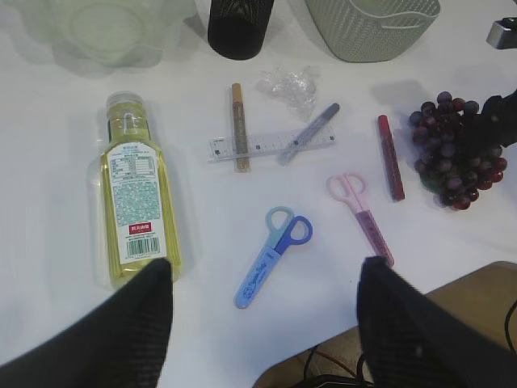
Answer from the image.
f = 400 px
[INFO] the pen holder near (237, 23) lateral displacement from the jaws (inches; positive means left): 1.3
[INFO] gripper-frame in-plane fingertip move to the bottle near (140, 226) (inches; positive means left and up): (4.1, -3.4)
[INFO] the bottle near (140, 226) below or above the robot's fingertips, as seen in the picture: above
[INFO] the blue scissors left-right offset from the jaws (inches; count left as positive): -0.8
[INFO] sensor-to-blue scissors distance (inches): 16.7
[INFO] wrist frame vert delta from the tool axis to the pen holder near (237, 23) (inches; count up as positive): 3.0
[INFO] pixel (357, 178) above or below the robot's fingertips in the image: above
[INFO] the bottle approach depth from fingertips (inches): 8.0
